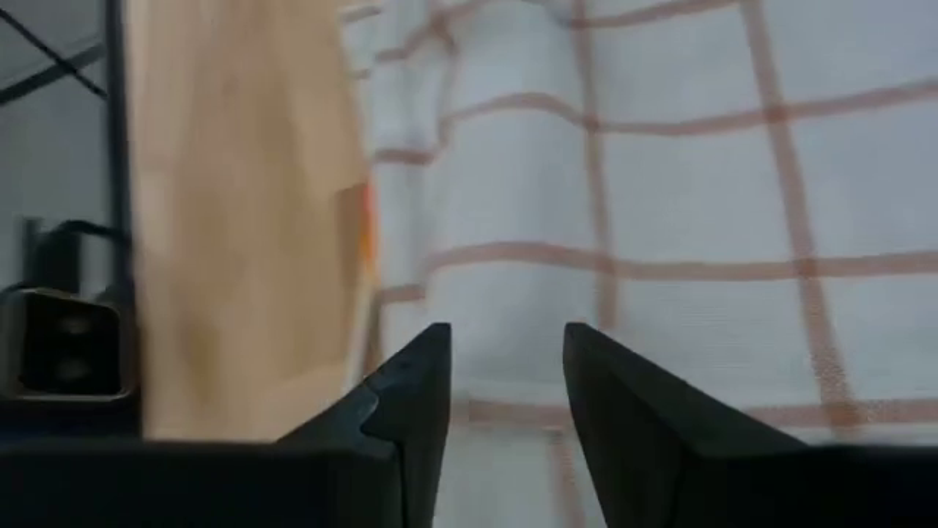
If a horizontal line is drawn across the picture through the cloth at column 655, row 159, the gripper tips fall below it.
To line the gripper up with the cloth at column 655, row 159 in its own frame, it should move 60 millimetres right and 29 millimetres up.
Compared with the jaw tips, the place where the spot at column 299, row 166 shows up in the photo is higher.
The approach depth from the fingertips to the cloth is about 85 millimetres.
